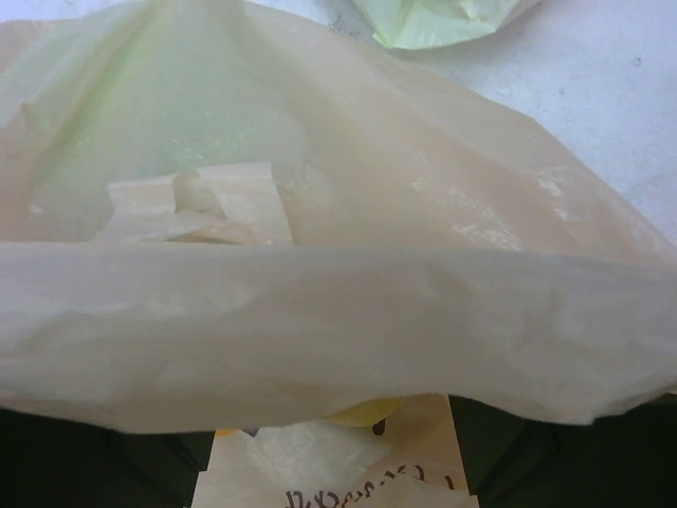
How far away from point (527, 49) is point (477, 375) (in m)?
0.182

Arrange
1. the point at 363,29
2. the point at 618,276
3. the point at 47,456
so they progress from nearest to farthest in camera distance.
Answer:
the point at 47,456
the point at 618,276
the point at 363,29

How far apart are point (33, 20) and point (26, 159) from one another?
0.072m

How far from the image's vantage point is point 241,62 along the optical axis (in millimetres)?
190

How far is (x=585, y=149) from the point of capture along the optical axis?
0.194 m

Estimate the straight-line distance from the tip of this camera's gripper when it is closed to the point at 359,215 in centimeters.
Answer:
4.9

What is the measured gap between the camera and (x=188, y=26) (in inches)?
7.50

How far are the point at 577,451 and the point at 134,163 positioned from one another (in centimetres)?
19.3

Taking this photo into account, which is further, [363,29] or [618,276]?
[363,29]

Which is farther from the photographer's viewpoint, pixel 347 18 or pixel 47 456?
pixel 347 18

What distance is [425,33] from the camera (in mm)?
168

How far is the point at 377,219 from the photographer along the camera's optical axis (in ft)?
0.590

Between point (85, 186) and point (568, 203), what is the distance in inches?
8.45

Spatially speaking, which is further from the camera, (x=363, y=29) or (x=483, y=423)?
(x=363, y=29)

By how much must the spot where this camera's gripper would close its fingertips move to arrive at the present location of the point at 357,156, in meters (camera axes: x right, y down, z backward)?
(0.012, -0.060, -0.031)

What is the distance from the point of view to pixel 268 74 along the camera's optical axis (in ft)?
0.619

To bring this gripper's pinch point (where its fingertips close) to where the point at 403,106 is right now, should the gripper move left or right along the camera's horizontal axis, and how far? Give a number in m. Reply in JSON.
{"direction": "right", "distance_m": 0.033}

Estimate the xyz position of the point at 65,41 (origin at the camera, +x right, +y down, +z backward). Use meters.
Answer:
(-0.125, -0.097, -0.190)

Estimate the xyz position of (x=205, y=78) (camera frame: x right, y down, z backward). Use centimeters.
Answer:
(-6.0, -8.0, -18.9)

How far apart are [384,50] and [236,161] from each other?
89 millimetres

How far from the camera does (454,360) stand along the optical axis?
0.291 ft

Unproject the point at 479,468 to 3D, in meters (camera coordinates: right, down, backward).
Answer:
(0.021, 0.032, -0.062)

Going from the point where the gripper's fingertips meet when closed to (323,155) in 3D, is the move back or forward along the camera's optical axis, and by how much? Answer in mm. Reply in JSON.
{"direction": "forward", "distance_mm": 34}

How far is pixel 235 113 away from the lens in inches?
7.42

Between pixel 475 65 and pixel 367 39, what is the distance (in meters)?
0.053

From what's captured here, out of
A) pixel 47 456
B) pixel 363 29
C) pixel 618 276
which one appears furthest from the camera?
pixel 363 29

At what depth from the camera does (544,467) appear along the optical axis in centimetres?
4.6
